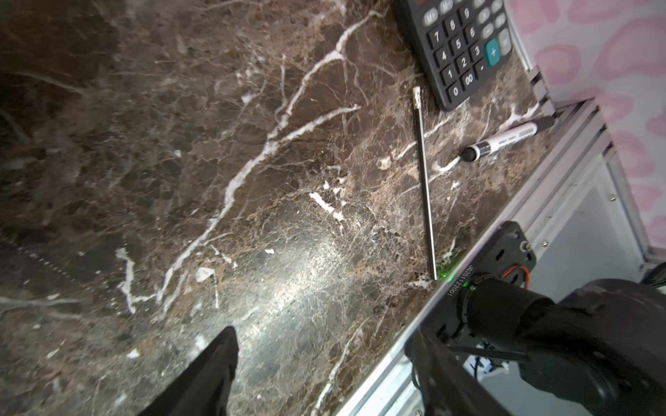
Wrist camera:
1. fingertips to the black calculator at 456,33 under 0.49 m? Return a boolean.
True
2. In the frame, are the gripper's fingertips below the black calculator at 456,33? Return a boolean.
True
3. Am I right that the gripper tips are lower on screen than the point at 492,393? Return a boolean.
False
